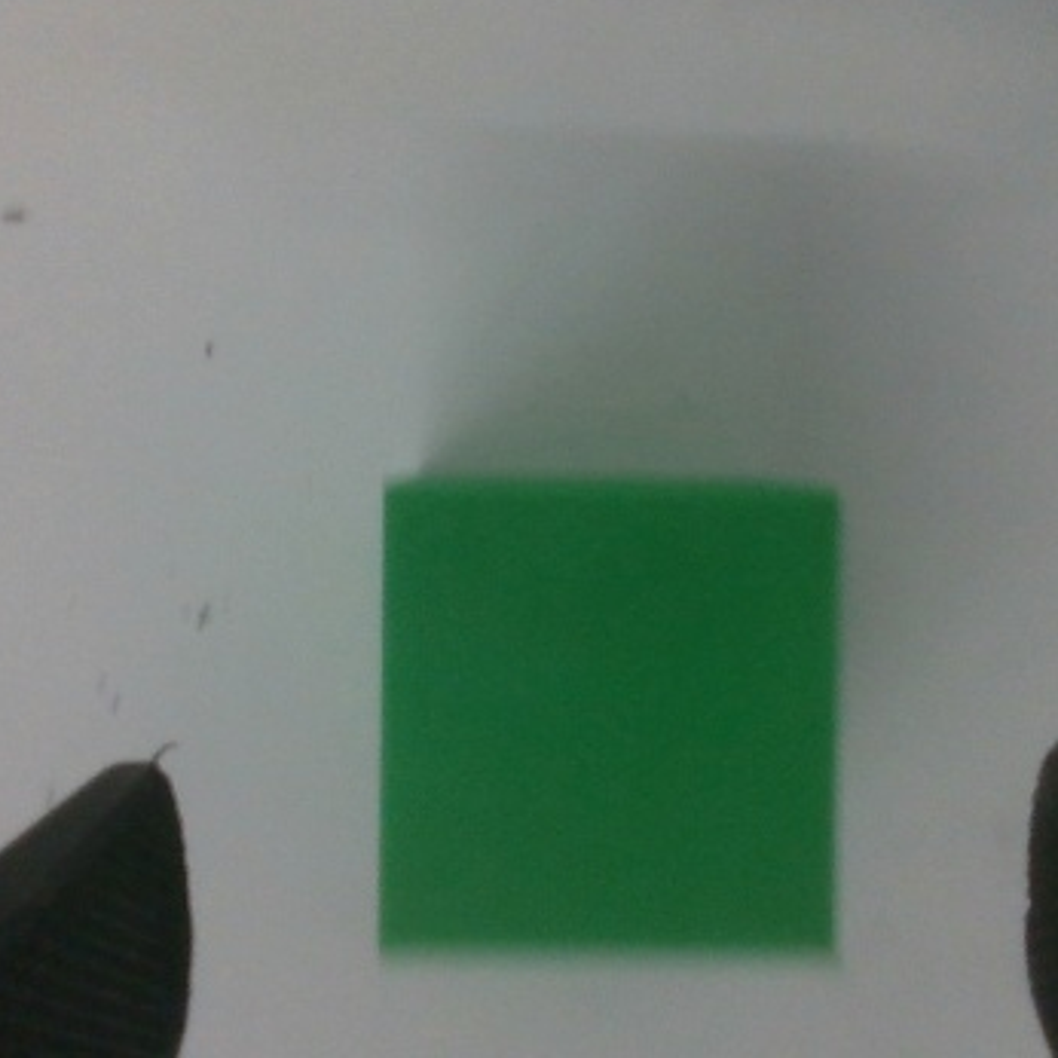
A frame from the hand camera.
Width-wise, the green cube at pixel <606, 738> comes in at 51mm.
